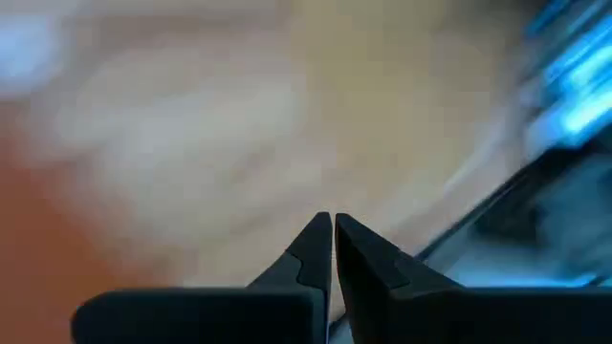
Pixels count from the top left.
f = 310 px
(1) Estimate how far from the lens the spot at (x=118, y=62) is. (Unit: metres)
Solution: Depth: 0.212 metres.
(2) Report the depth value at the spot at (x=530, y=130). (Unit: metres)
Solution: Its depth is about 0.570 metres.
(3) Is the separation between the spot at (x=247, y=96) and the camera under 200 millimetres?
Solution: no
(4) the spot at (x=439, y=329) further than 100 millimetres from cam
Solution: no
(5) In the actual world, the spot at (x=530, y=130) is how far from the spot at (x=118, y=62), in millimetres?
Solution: It's about 651 millimetres.
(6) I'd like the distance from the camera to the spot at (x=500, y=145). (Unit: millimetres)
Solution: 520 millimetres.
